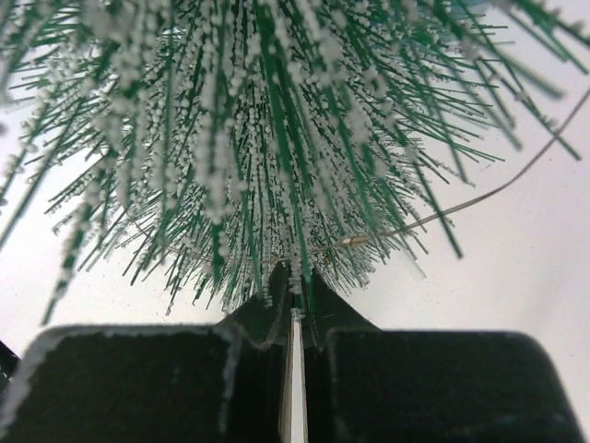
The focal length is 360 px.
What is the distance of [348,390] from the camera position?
31 mm

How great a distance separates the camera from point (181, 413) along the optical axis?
29mm

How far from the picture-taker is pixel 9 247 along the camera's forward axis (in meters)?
0.306

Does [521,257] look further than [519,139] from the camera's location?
No

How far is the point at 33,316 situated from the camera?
285 millimetres

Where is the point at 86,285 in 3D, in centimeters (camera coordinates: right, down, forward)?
(-17.1, 5.0, 28.7)

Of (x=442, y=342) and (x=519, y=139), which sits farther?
(x=519, y=139)

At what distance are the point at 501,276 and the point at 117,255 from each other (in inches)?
11.48

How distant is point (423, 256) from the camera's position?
0.851 feet

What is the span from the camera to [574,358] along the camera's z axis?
0.748 ft

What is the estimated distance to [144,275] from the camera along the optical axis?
0.283 metres

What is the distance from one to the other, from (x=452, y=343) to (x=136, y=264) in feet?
0.960

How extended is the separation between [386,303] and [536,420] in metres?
0.232

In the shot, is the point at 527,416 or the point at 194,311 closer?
the point at 527,416

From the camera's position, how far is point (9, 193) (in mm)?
323

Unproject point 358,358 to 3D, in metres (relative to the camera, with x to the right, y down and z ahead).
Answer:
(0.005, 0.012, 0.032)

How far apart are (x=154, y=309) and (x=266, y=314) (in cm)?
21.8
